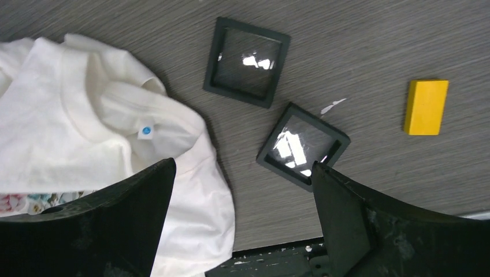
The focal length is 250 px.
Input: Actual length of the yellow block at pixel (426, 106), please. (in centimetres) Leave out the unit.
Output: 5.0
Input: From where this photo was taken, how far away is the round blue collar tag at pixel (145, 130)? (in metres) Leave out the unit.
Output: 0.267
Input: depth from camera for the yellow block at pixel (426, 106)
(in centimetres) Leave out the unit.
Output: 22.4
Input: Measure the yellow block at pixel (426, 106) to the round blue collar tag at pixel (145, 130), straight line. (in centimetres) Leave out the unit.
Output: 27.5
